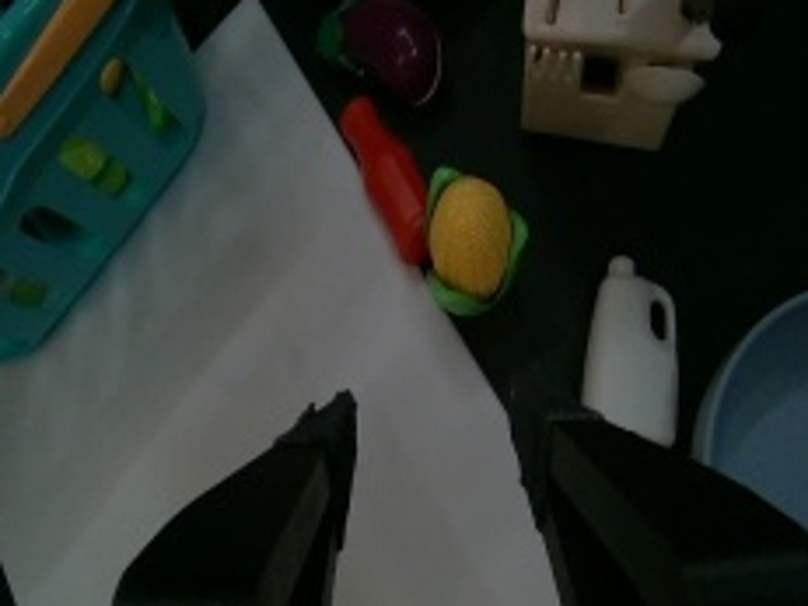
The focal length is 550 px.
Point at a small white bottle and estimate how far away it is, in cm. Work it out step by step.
Pixel: (631, 359)
Opposite edges: (589, 352), (676, 352)
Apparent span = 676 − 589 = 87 px
True span ≈ 3.7 cm
Distance = focal length × true span ÷ apparent span = 550 × 3.7 ÷ 87 = 23.4 cm
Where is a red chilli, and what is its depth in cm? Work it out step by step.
Pixel: (390, 183)
Opposite edges: (367, 192), (418, 167)
Apparent span = √((418 − 367)² + (192 − 167)²) = 57 px
True span ≈ 2.5 cm
Distance = focal length × true span ÷ apparent span = 550 × 2.5 ÷ 57 = 24.1 cm
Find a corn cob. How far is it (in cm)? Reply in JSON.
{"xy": [477, 239], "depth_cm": 20.9}
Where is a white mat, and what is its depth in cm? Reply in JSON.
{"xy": [183, 439], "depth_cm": 27.9}
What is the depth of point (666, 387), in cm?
22.3
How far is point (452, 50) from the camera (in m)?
0.29
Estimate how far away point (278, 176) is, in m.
0.29
